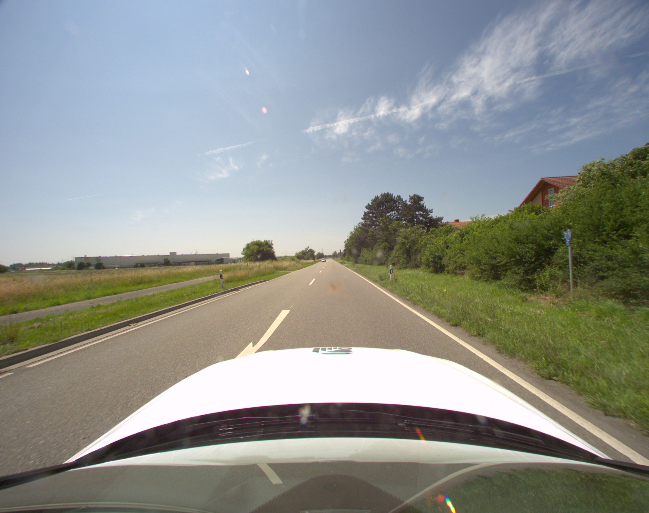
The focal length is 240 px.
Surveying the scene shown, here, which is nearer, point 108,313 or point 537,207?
point 108,313

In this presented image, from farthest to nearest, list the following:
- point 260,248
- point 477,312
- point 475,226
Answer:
1. point 260,248
2. point 475,226
3. point 477,312

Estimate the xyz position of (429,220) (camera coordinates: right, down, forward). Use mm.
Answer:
(13988, -4829, 33986)

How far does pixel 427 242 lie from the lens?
20.0m

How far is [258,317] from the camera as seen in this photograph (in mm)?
6437

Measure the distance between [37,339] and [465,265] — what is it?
17554 millimetres

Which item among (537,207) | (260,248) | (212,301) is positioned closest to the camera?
(212,301)

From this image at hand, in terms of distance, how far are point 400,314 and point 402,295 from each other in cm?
267

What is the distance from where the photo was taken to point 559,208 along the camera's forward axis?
410 inches

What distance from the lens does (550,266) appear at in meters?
8.55

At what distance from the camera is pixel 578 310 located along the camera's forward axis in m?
5.87

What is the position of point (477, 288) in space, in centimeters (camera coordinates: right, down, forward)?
(616, 138, 1007)

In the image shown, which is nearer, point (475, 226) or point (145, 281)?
point (475, 226)

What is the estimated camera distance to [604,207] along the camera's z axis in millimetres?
6886

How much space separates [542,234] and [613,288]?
3212 millimetres

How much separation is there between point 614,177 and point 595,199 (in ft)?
9.16

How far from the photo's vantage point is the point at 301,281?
1653 cm

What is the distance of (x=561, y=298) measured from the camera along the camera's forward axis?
6.95m

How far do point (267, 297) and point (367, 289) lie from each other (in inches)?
184

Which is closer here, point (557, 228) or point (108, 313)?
point (108, 313)

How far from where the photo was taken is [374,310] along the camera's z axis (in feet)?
22.5

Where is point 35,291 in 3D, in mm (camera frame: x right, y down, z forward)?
(-14266, 1744, 11812)

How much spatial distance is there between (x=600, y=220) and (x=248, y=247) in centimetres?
4854
